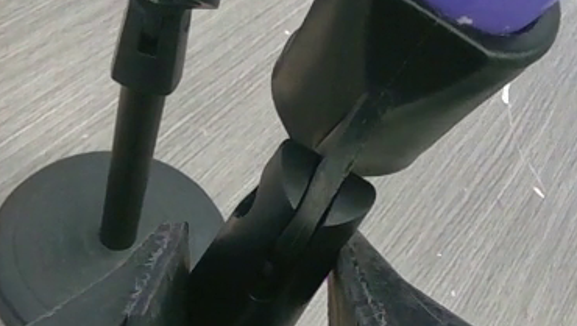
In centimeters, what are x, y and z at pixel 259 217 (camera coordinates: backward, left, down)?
(-12.4, 0.5, 1.0)

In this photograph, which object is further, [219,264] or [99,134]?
[99,134]

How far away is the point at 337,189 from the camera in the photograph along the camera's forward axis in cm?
12.2

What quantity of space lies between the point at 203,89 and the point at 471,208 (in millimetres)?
176

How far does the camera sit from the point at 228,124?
1.284 feet

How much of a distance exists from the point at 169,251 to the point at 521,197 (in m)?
0.347

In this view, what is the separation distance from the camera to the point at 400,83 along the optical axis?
0.352 ft

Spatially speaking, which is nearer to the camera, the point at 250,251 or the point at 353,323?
the point at 353,323

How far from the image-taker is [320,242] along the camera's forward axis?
124mm

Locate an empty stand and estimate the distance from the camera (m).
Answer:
[144, 17], 0.194 m

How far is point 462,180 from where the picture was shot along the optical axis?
0.421m

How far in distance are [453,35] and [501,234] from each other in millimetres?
327

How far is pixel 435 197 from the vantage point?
405 millimetres

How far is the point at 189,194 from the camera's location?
1.106 ft

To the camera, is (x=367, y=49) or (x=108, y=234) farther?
(x=108, y=234)

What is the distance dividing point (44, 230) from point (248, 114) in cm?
14.5

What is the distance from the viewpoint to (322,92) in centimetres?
11.9

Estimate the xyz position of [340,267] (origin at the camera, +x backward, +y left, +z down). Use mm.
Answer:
(-119, -9, 18)
